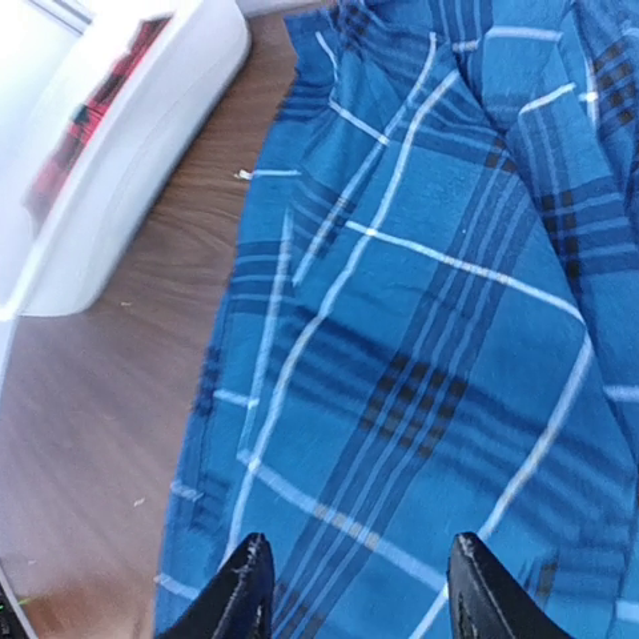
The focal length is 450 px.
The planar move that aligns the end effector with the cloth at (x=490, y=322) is five centimetres right and two centimetres up.
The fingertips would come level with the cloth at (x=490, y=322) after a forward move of nine centimetres.
